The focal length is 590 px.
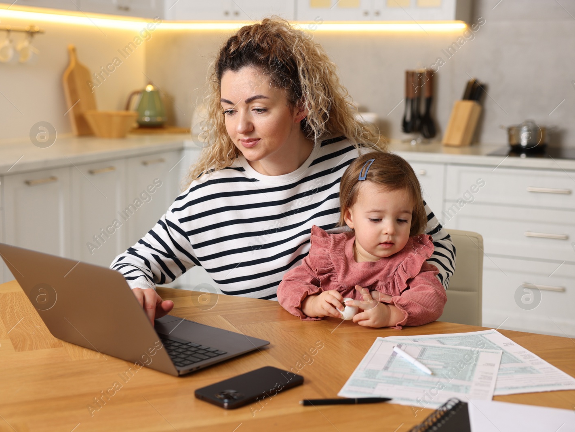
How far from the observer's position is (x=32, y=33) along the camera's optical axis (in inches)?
117

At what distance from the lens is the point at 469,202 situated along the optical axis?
9.09 feet

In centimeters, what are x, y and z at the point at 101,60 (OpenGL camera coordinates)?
(-110, 91, -351)

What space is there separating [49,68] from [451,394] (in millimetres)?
2950

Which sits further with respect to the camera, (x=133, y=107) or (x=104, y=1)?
(x=133, y=107)

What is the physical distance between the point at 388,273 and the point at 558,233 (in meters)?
1.78

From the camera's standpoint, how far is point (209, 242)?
1.43 metres

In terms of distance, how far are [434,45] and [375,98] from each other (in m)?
0.43

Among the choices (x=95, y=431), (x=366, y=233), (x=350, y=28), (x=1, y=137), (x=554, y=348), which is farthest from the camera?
(x=350, y=28)

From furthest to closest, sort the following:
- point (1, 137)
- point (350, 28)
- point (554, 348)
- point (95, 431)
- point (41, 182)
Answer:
point (350, 28) > point (1, 137) > point (41, 182) > point (554, 348) > point (95, 431)

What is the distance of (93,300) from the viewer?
34.2 inches

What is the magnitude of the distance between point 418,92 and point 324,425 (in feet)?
9.16

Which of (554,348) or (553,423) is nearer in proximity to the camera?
(553,423)

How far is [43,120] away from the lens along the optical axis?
10.3 ft

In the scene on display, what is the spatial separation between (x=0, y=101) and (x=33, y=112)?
0.20 metres

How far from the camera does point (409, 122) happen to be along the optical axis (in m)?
3.31

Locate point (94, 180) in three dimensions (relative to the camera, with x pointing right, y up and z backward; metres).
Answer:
(-0.87, 0.16, -2.67)

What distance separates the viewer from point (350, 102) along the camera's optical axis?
157cm

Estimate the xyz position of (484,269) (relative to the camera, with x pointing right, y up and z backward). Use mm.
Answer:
(939, -256, -2841)

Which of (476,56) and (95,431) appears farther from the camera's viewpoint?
(476,56)

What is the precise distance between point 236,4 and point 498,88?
1.51 m

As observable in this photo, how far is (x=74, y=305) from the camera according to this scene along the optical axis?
0.92m

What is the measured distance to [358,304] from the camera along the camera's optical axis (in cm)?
107
